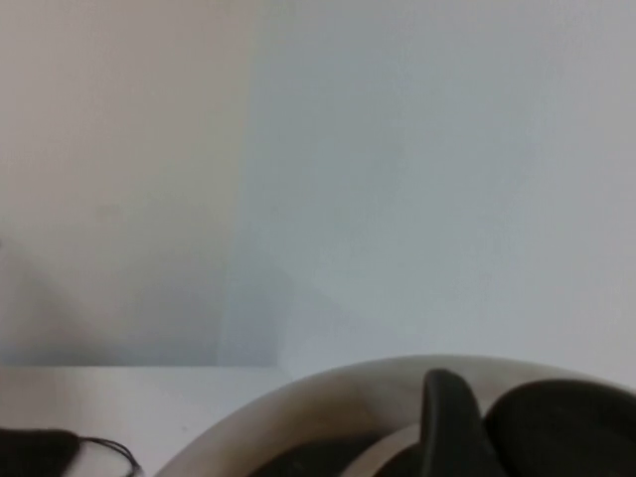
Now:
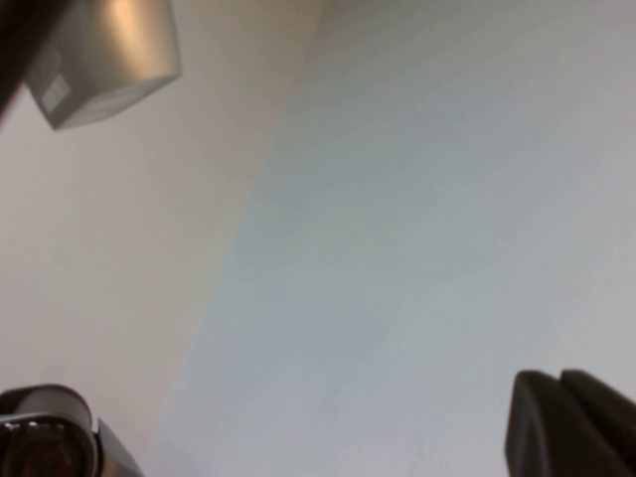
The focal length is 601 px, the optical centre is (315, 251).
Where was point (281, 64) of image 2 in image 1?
out of view
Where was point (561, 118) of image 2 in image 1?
out of view
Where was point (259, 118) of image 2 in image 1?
out of view
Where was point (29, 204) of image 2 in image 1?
out of view
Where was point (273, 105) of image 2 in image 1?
out of view
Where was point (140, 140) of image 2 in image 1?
out of view
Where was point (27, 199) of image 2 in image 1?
out of view
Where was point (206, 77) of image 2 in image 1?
out of view
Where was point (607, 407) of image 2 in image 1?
on the gripper
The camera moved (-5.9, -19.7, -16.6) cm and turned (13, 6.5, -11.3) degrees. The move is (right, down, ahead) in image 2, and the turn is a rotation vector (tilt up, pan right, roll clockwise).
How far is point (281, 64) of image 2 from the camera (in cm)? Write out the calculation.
In image 1: out of view, so can't triangulate
Depth ≈ 126.4 cm
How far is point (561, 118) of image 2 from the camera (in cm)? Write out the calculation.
In image 1: out of view, so can't triangulate
Depth ≈ 74.3 cm
